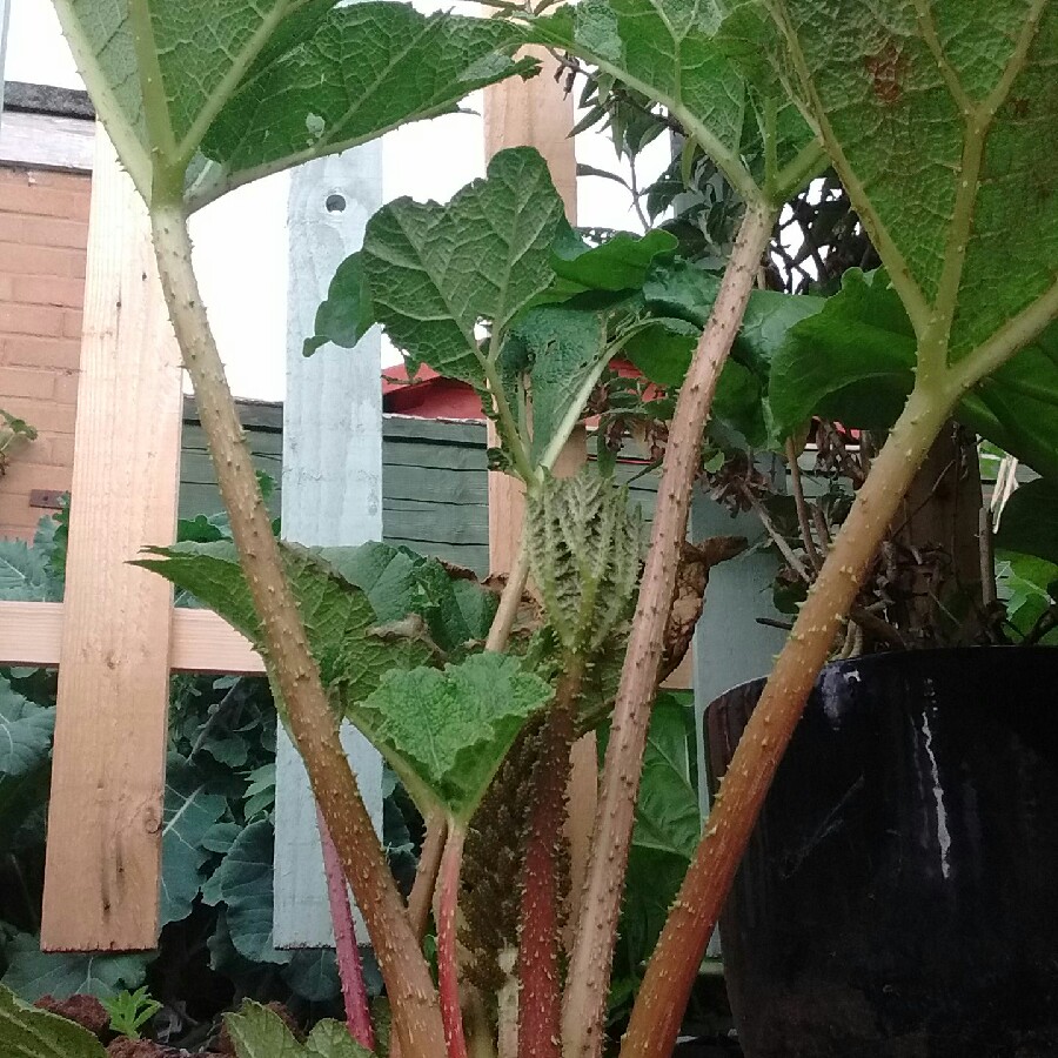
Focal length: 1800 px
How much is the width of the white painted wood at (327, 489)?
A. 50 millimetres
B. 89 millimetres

B.

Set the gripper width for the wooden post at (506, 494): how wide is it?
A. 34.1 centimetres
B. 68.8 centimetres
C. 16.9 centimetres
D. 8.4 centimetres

D.

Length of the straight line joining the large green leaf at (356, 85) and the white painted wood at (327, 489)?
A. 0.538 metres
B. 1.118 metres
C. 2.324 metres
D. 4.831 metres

A.

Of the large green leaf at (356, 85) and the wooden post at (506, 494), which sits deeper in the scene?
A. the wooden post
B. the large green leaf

A.

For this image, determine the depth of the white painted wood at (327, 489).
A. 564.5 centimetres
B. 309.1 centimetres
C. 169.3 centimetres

C.

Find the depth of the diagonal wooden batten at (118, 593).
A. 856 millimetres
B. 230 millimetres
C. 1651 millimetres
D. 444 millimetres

C.

